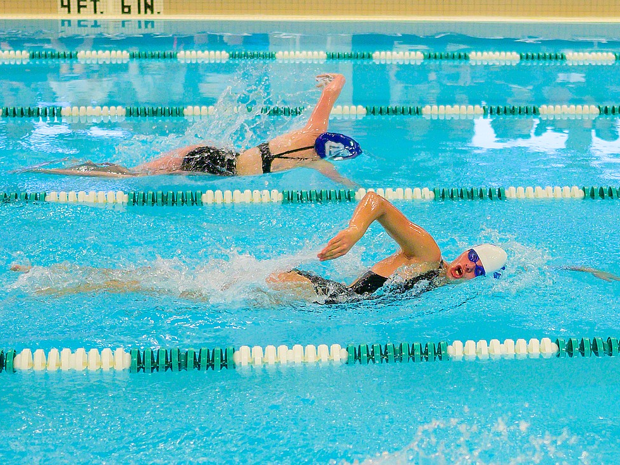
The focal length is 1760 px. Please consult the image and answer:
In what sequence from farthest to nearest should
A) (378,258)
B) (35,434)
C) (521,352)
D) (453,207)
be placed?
(453,207) > (378,258) > (521,352) > (35,434)

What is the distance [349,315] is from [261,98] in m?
7.06

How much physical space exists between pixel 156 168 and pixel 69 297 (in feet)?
9.93

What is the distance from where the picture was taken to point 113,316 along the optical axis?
6650 millimetres

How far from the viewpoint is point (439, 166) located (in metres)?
10.7

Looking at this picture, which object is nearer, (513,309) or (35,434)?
(35,434)

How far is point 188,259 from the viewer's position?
7706 millimetres

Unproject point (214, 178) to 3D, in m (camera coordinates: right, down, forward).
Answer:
(-0.54, -0.31, 9.98)

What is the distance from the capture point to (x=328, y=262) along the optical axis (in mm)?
7668

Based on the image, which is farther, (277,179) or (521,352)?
(277,179)

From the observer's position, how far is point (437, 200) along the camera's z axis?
9586mm

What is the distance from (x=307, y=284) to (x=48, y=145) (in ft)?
16.0

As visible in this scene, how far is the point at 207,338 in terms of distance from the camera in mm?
6415

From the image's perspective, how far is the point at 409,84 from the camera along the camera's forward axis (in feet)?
48.9

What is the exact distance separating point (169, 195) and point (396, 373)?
12.0ft

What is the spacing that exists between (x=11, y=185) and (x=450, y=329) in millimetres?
3767

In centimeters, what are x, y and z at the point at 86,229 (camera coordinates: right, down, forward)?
(-108, -1, 857)

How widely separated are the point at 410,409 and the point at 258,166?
449 centimetres

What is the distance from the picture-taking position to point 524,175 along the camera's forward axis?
10.3 metres

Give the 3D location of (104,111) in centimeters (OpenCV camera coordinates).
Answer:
(-147, -87, 1267)

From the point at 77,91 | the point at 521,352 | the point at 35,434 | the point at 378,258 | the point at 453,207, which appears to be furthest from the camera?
the point at 77,91

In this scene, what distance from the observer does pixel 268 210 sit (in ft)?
30.4

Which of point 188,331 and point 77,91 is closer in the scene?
point 188,331
